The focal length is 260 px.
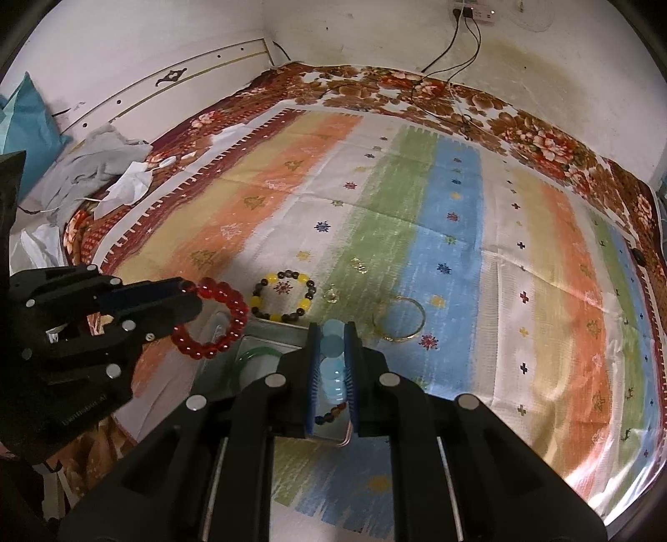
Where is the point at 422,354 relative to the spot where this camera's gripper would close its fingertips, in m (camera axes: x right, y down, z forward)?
(0.099, 0.059, 0.136)

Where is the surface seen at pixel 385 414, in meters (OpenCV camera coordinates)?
(0.016, 0.044, 0.067)

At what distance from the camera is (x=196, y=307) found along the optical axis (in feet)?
0.436

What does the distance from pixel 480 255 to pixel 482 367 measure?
184mm

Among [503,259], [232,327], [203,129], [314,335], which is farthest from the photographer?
[203,129]

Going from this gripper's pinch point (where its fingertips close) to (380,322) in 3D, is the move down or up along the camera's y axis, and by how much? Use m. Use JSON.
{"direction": "down", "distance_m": 0.026}

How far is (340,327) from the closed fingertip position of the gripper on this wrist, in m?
0.014

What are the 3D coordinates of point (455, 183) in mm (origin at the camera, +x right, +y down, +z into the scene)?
(253, -179, 466)

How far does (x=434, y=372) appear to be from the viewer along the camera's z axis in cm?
24.8

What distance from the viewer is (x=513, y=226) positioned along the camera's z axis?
0.395 m

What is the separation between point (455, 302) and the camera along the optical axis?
0.307 metres

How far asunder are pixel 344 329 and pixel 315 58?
1.360 meters

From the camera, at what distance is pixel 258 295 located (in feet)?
1.031

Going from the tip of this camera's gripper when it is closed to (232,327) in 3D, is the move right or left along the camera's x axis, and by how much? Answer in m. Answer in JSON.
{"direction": "left", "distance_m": 0.076}

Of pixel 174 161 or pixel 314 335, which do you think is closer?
pixel 314 335

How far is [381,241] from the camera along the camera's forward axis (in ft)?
1.219

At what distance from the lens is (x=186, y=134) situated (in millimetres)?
635

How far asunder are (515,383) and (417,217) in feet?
0.971

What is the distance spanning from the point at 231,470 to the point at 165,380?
0.281 metres

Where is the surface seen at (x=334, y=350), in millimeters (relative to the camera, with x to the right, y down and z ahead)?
(0, 36, 112)

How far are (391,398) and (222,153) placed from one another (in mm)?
653

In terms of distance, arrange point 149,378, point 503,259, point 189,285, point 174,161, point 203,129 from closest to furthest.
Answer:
point 189,285, point 149,378, point 503,259, point 174,161, point 203,129

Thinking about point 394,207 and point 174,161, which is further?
point 174,161

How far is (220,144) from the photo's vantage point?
1.894 feet

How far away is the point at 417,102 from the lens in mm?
741

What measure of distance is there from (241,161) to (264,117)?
0.273m
